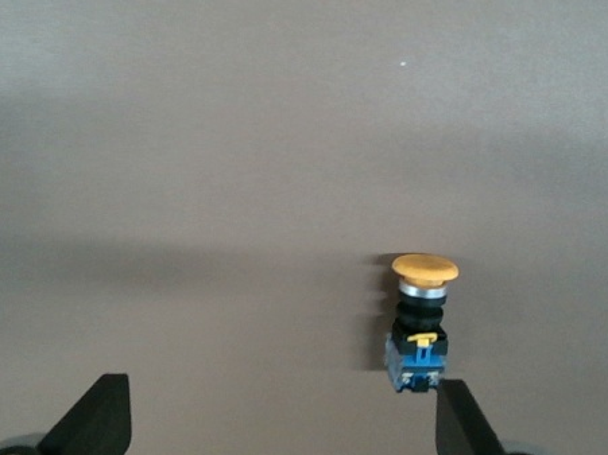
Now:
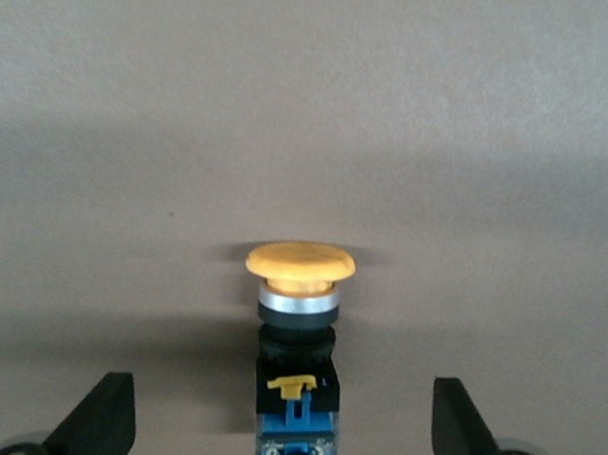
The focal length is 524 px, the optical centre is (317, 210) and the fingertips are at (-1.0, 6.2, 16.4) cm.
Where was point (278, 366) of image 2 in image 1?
[410, 328]
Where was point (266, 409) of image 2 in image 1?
[405, 352]
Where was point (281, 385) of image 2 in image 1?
[417, 338]
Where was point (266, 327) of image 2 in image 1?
[402, 304]
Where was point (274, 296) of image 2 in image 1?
[409, 287]
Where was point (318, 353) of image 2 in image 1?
[435, 321]
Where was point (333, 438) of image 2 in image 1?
[443, 370]
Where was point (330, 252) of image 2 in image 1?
[445, 262]
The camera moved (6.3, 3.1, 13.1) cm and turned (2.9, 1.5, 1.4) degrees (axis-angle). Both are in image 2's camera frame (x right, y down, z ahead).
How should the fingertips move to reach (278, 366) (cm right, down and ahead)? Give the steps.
Same point in image 1: (410, 328)
Lens distortion: small
Corrected for the turn = (410, 328) rotated by (-2.9, -1.5, -1.4) degrees = (400, 353)
Disparity in x = 400 - 278 = 122 px
Pixels from centre = 400 - 317 = 83 px
Depth = (focal length · move right - pixels from centre · move ahead) / disparity = (524 · 6.3 - 83 · 13.1) / 122 = (3301.2 - 1087.3) / 122 = 2213.9 / 122 = 18.1 cm
Right of the camera = (x - centre x) · depth / focal length = (278 - 317) · 18.1 / 524 = -1.3 cm
Down from the camera = (y - centre y) · depth / focal length = (366 - 210) · 18.1 / 524 = 5.4 cm
Offset = (right, down, depth) - fingertips = (-1.3, 5.4, 18.1) - (-1.0, 6.2, 16.4) = (-0.3, -0.8, 1.7) cm
Is that point where the fingertips would close? no
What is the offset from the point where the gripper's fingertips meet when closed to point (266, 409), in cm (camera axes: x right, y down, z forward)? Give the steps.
Same point in image 1: (405, 352)
Lens distortion: small
Corrected for the turn = (405, 352) rotated by (-2.9, -1.5, -1.4) degrees = (396, 378)
Disparity in x = 396 - 266 = 130 px
Pixels from centre = 396 - 317 = 79 px
Depth = (focal length · move right - pixels from centre · move ahead) / disparity = (524 · 6.3 - 79 · 13.1) / 130 = (3301.2 - 1034.9) / 130 = 2266.3 / 130 = 17.4 cm
Right of the camera = (x - centre x) · depth / focal length = (266 - 317) · 17.4 / 524 = -1.7 cm
Down from the camera = (y - centre y) · depth / focal length = (409 - 210) · 17.4 / 524 = 6.6 cm
Offset = (right, down, depth) - fingertips = (-1.7, 6.6, 17.4) - (-1.0, 6.2, 16.4) = (-0.7, 0.4, 1.0) cm
Is that point where the fingertips would close? maybe
